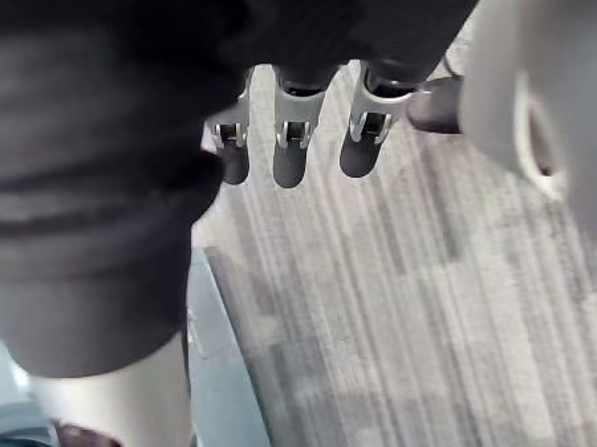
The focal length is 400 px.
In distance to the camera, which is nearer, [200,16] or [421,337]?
[200,16]

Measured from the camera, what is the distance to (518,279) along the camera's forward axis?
1.756ft

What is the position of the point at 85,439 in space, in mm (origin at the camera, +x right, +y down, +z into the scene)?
(-33, 33, 59)

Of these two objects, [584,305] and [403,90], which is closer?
[403,90]

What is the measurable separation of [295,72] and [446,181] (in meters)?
0.48

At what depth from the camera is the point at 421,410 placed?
0.59 m

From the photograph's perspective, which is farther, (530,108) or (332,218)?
(332,218)

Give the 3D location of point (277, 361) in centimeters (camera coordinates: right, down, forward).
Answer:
(-3.5, 22.5, 65.2)

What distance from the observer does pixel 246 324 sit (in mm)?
665

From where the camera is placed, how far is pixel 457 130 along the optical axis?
1.708 ft

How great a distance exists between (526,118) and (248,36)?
123 mm

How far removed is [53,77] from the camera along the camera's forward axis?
0.121ft

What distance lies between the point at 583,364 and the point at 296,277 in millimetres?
377

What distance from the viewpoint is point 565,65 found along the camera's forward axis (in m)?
0.12

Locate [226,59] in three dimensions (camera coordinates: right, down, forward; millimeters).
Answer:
(-10, -22, 54)

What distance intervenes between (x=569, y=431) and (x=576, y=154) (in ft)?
1.83

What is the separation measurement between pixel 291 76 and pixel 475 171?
481mm

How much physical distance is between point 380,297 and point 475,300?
122 mm

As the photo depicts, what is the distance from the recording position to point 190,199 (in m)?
0.05

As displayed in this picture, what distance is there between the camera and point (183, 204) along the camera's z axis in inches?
2.10

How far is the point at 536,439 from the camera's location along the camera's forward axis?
544 millimetres

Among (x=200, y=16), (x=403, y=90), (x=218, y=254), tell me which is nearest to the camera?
(x=200, y=16)

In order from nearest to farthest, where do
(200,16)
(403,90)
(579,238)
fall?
(200,16), (403,90), (579,238)
